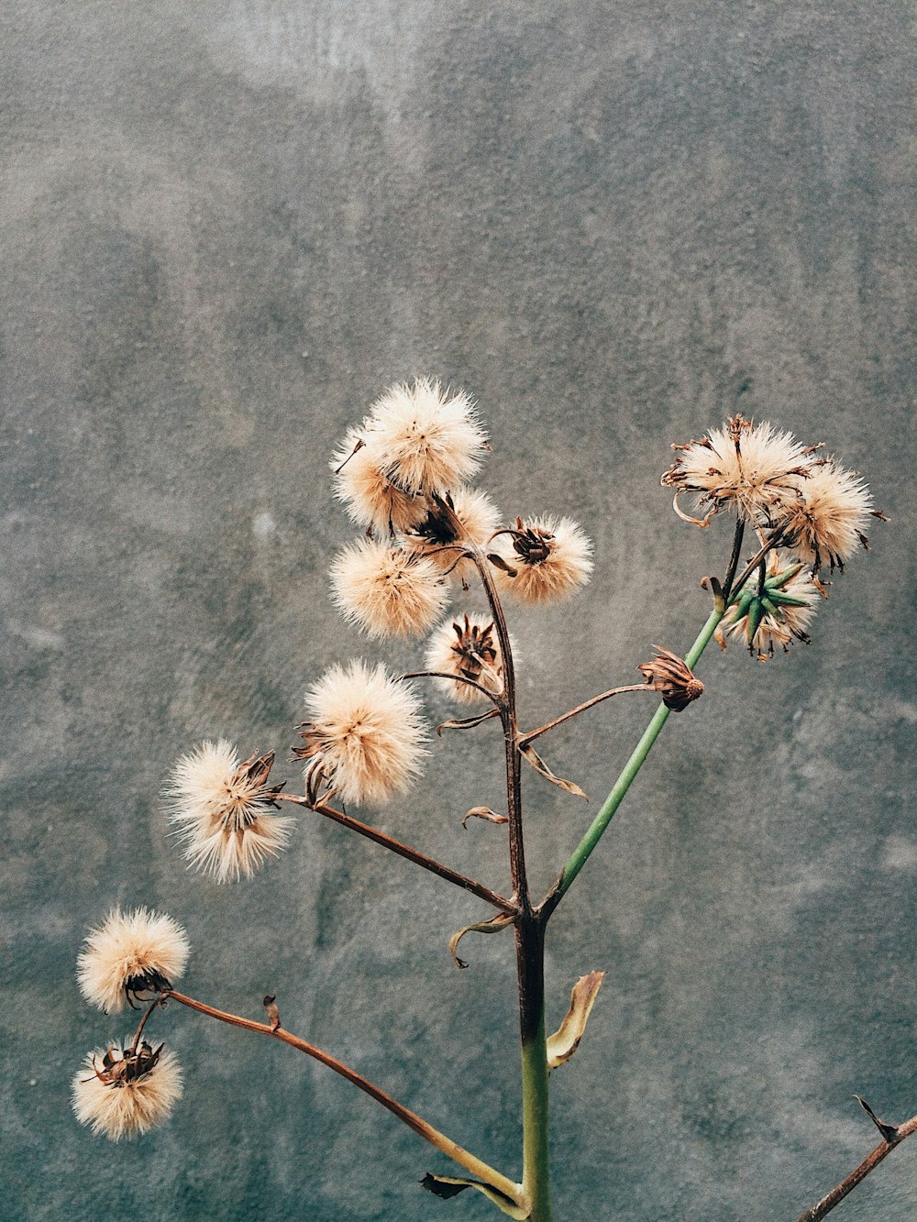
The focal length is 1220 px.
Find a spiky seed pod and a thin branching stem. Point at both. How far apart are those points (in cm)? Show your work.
Spiky seed pod: at (740, 470), depth ≈ 18.8 cm
Thin branching stem: at (366, 1089), depth ≈ 18.0 cm
Gap in the image plane ≈ 10.8 cm
Depth gap = 18.8 − 18.0 = 0.8 cm
Total distance = √(gap in the image plane² + depth gap²) = √(10.8² + 0.8²) = 10.8 cm
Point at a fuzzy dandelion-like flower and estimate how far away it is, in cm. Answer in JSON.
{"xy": [362, 733], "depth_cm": 17.7}
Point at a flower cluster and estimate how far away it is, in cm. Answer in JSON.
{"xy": [131, 1062], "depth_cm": 19.2}
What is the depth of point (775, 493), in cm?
18.6
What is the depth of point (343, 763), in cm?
17.6
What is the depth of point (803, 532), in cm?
19.1
